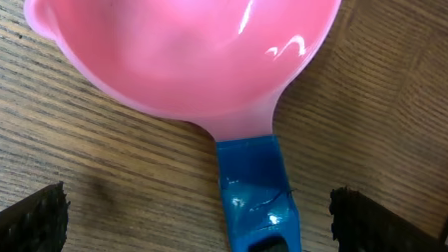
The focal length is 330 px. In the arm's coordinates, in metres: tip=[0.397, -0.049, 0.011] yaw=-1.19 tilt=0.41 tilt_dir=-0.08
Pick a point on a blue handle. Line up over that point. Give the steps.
Blue handle: pixel (260, 210)
Where the gripper would land: (192, 179)
Error right in the picture ~ 0.018 m
Error up in the picture ~ -0.003 m
Picture right, in the arm's axes = (cos(yaw), sin(yaw)) = (cos(-1.19), sin(-1.19)) = (0.372, -0.928)
Picture up, in the arm's axes = (-sin(yaw), cos(yaw)) = (0.928, 0.372)
Move = error right * picture right + error up * picture up = 0.018 * (0.372, -0.928) + (-0.003) * (0.928, 0.372) = (0.004, -0.018) m
Goal = tip + move = (0.397, -0.049) + (0.004, -0.018) = (0.401, -0.067) m
Length of the move = sqrt(0.004**2 + (-0.018)**2) = 0.018 m
Lined up before moving (within 0.02 m)? 0.018 < 0.02, so yes
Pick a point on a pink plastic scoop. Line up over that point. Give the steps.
Pink plastic scoop: pixel (183, 3)
Where the gripper would land: (192, 179)
Error right in the picture ~ -0.005 m
Error up in the picture ~ 0.061 m
Picture right, in the arm's axes = (cos(yaw), sin(yaw)) = (cos(-1.19), sin(-1.19)) = (0.372, -0.928)
Picture up, in the arm's axes = (-sin(yaw), cos(yaw)) = (0.928, 0.372)
Move = error right * picture right + error up * picture up = -0.005 * (0.372, -0.928) + 0.061 * (0.928, 0.372) = (0.055, 0.027) m
Goal = tip + move = (0.397, -0.049) + (0.055, 0.027) = (0.452, -0.022) m
Length of the move = sqrt(0.055**2 + 0.027**2) = 0.061 m
Lined up before moving (within 0.02 m)? 0.061 >= 0.02, so no
